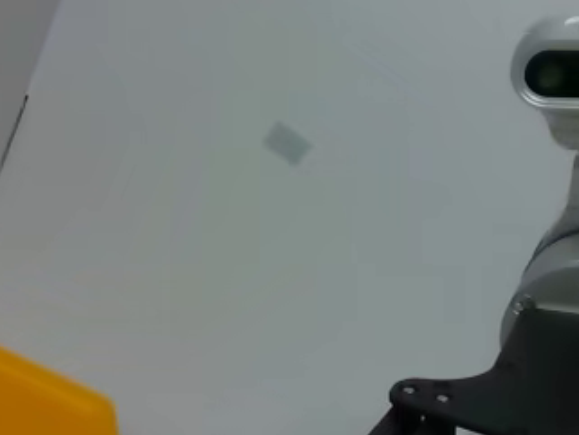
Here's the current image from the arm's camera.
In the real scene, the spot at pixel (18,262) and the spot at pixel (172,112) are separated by 6.5in, point to point.
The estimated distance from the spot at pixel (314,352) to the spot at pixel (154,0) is 11.0in.
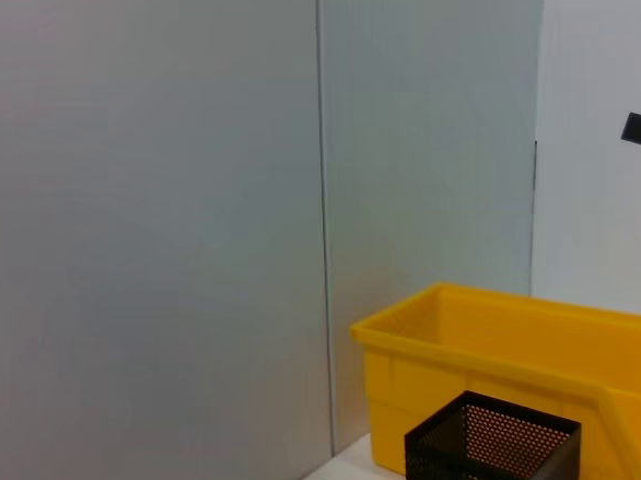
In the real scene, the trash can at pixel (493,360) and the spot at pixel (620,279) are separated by 16.3in, point to point.
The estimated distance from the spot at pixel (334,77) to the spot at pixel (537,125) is 14.8in.
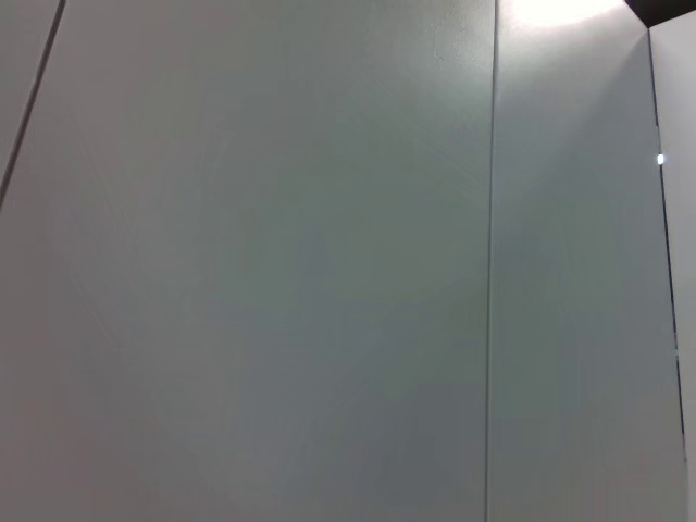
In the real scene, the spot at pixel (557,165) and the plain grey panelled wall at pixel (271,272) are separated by 16.4in, point to point.
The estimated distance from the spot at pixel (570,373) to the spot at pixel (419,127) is 11.3in.
